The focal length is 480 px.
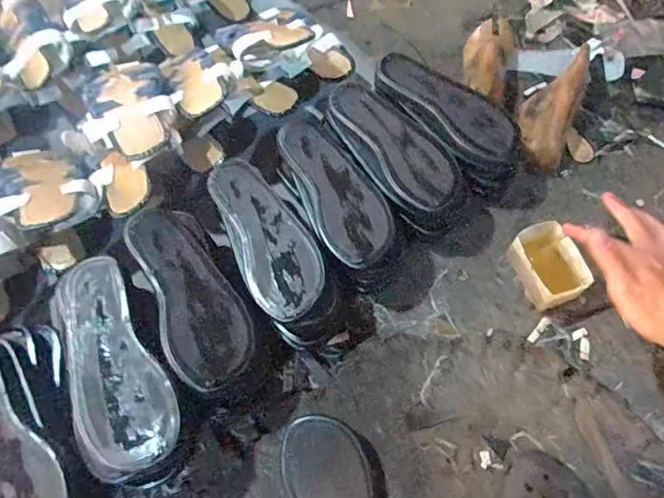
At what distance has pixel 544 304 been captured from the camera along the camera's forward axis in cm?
57.9

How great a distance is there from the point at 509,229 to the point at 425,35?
1.359 feet

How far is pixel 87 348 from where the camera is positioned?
0.52 meters

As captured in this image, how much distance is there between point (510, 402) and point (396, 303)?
0.616 ft

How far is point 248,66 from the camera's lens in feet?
2.44

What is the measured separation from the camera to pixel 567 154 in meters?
0.70

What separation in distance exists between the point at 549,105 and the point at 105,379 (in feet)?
2.20

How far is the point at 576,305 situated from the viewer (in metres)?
0.60

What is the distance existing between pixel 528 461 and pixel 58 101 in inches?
33.51

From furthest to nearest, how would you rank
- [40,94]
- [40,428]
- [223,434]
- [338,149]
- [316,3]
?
[316,3] → [40,94] → [338,149] → [223,434] → [40,428]

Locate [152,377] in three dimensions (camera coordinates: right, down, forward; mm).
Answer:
(-178, 129, 497)

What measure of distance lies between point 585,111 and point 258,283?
58.6cm

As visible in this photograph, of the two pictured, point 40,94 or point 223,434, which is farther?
point 40,94

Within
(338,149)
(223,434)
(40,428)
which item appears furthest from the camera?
(338,149)

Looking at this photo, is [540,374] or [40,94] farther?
[40,94]

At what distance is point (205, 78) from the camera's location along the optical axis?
675mm

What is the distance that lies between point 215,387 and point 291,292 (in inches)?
5.02

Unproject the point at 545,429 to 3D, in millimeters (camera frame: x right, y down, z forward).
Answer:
(249, 211, 536)

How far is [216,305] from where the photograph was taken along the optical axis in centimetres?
54.5

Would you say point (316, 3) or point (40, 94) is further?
point (316, 3)

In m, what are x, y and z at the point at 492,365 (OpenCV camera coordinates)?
(0.197, 0.143, 0.571)

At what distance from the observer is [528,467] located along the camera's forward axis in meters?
0.48

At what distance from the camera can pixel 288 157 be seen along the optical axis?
638 millimetres
